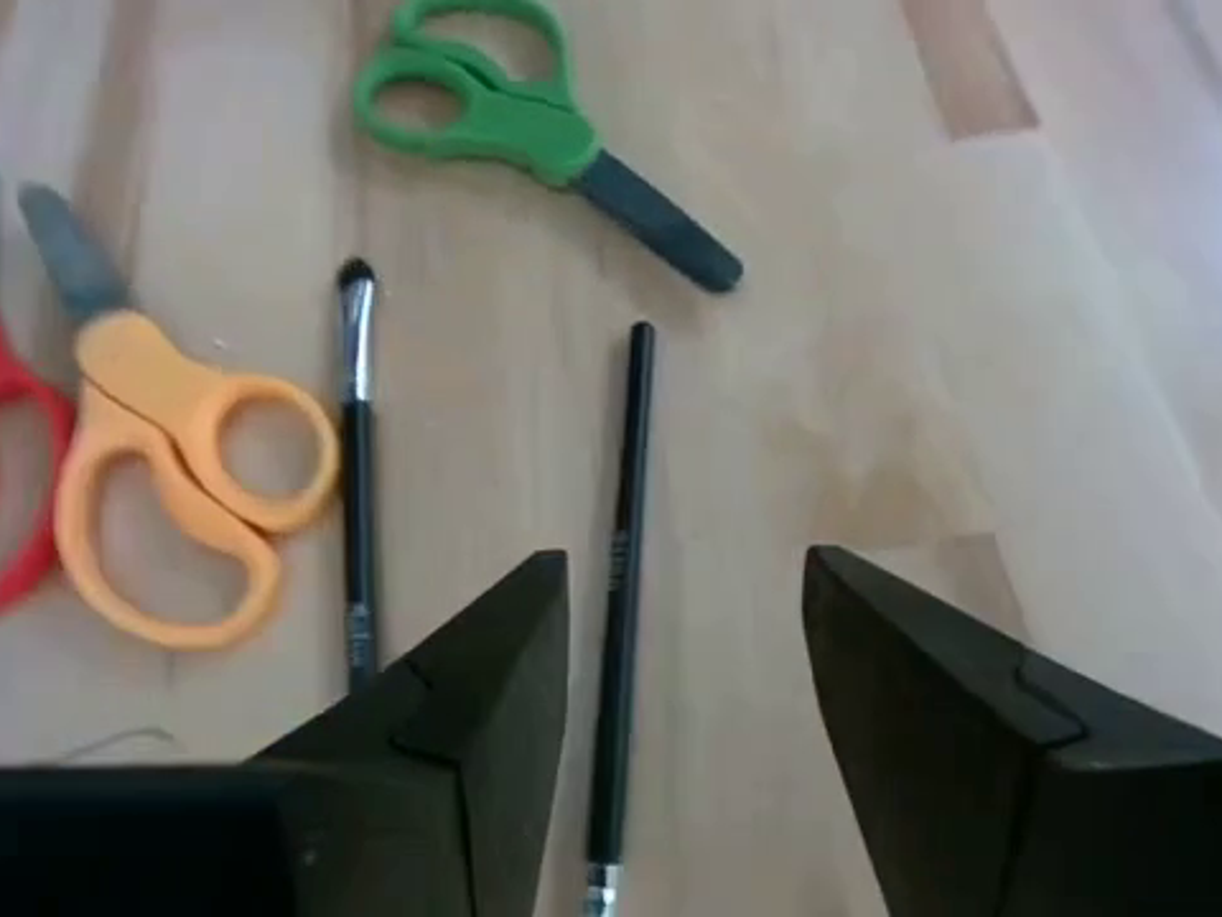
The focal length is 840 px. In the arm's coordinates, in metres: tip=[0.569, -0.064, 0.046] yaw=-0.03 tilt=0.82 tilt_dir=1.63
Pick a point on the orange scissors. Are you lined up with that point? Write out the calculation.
Orange scissors: at (156, 398)
Where the gripper would land if lowered vertically: (706, 677)
Error right in the picture ≈ -0.113 m
Error up in the picture ≈ 0.057 m
Picture right, in the arm's axes = (cos(yaw), sin(yaw)) = (cos(-0.03), sin(-0.03)) = (1.000, -0.030)
Picture up, in the arm's axes = (-sin(yaw), cos(yaw)) = (0.030, 1.000)
Move = error right · picture right + error up · picture up = -0.113 · (1.000, -0.030) + 0.057 · (0.030, 1.000) = (-0.111, 0.060) m
Target = tip + move = (0.569, -0.064) + (-0.111, 0.060) = (0.458, -0.004) m
Distance to move = √((-0.111)² + 0.060²) = 0.126 m
Lined up (within 0.02 m)? 0.126 ≥ 0.02, so no
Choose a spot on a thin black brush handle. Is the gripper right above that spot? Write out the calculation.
Thin black brush handle: at (614, 724)
Where the gripper would land if lowered vertically: (706, 677)
Error right in the picture ≈ -0.017 m
Error up in the picture ≈ -0.009 m
Picture right, in the arm's axes = (cos(yaw), sin(yaw)) = (cos(-0.03), sin(-0.03)) = (1.000, -0.030)
Picture up, in the arm's axes = (-sin(yaw), cos(yaw)) = (0.030, 1.000)
Move = error right · picture right + error up · picture up = -0.017 · (1.000, -0.030) + (-0.009) · (0.030, 1.000) = (-0.017, -0.008) m
Target = tip + move = (0.569, -0.064) + (-0.017, -0.008) = (0.552, -0.072) m
Distance to move = √((-0.017)² + (-0.008)²) = 0.019 m
Lined up (within 0.02 m)? 0.019 < 0.02, so yes
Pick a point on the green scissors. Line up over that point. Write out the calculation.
Green scissors: at (523, 126)
Where the gripper would land if lowered vertically: (706, 677)
Error right in the picture ≈ -0.039 m
Error up in the picture ≈ 0.130 m
Picture right, in the arm's axes = (cos(yaw), sin(yaw)) = (cos(-0.03), sin(-0.03)) = (1.000, -0.030)
Picture up, in the arm's axes = (-sin(yaw), cos(yaw)) = (0.030, 1.000)
Move = error right · picture right + error up · picture up = -0.039 · (1.000, -0.030) + 0.130 · (0.030, 1.000) = (-0.035, 0.131) m
Target = tip + move = (0.569, -0.064) + (-0.035, 0.131) = (0.534, 0.067) m
Distance to move = √((-0.035)² + 0.131²) = 0.136 m
Lined up before the move (within 0.02 m)? 0.136 ≥ 0.02, so no
